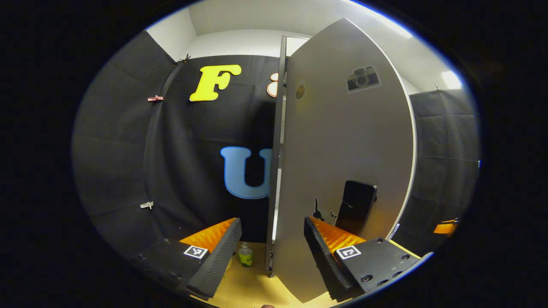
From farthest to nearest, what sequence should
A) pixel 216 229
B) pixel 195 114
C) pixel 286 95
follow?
pixel 195 114 > pixel 286 95 > pixel 216 229

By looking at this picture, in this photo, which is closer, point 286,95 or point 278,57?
point 286,95

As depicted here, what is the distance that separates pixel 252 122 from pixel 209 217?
655 millimetres

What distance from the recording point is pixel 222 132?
26.40 inches

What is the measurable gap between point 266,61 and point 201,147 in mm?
751

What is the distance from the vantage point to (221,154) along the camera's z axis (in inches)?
26.21

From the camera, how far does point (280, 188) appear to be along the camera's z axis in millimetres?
334

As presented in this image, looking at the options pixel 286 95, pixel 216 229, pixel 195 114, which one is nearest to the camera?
pixel 216 229

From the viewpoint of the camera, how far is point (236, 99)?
27.04 inches

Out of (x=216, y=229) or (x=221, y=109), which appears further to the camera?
(x=221, y=109)

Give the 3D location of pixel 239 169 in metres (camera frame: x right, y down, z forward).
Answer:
(-0.171, 0.084, 0.678)

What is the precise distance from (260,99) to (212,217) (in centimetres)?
80.2

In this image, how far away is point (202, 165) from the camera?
2.129ft

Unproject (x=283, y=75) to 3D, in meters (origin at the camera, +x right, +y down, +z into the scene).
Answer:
(0.027, -0.243, 0.314)

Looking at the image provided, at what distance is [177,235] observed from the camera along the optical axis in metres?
0.58

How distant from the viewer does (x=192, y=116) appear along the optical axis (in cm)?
64.7

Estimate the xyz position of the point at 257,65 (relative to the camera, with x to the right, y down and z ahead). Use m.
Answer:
(-0.105, -0.658, 0.709)

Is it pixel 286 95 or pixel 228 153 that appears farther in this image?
pixel 228 153

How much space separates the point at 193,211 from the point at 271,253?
0.54 metres

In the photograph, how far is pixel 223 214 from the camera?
25.79 inches

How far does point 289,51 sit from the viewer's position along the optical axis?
301 millimetres

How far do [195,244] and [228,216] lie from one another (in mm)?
686

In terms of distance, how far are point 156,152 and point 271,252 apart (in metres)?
0.81
